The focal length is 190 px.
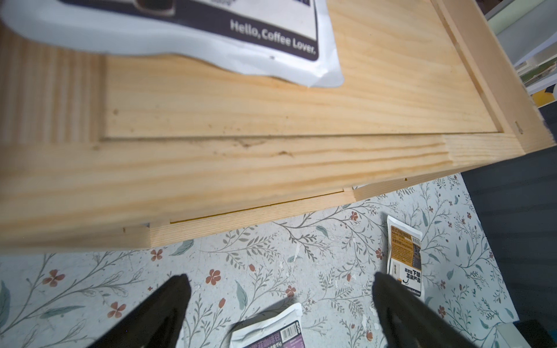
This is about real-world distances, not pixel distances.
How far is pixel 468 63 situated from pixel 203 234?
0.301 m

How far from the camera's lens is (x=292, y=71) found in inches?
2.96

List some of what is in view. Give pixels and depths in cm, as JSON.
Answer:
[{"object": "shelf", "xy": [271, 168], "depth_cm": 6.5}]

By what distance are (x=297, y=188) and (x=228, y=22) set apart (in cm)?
5.6

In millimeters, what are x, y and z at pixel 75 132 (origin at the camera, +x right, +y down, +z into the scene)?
(-49, -9, 47)

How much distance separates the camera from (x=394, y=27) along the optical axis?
0.454 ft

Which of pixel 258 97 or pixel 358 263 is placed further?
pixel 358 263

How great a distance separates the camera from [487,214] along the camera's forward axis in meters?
0.526

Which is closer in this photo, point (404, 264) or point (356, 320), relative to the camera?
point (356, 320)

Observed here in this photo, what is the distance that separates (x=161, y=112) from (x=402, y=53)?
0.150 metres

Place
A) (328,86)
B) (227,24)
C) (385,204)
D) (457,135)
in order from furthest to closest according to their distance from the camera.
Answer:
(385,204), (457,135), (328,86), (227,24)

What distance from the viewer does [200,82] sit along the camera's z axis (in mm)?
64

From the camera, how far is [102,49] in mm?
52

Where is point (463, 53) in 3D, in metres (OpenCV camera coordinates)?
(0.167, -0.102, 0.176)

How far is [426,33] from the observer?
0.160 metres

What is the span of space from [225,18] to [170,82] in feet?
0.087

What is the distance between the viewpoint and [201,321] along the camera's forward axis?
0.711ft

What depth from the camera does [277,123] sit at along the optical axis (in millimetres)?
72
